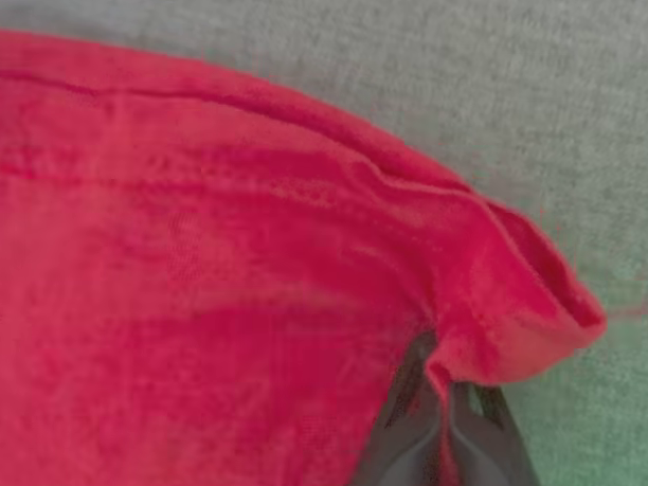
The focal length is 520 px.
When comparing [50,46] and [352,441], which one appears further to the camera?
[50,46]

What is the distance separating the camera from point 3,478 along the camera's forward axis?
0.119 meters

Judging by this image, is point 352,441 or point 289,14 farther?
point 289,14

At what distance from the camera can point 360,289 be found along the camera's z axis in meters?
0.104

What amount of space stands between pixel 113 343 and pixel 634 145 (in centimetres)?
11.6

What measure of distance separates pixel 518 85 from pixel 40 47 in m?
0.101

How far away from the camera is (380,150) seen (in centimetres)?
10.1

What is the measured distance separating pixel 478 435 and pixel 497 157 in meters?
0.061

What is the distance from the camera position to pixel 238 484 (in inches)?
4.18

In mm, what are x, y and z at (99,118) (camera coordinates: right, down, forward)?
(-45, -25, 118)

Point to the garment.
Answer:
(518, 308)

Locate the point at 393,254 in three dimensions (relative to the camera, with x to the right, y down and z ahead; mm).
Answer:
(13, 2, 101)

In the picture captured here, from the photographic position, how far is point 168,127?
11.3cm

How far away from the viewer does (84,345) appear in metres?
0.118

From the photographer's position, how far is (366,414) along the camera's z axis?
101mm

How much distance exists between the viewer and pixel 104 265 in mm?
118
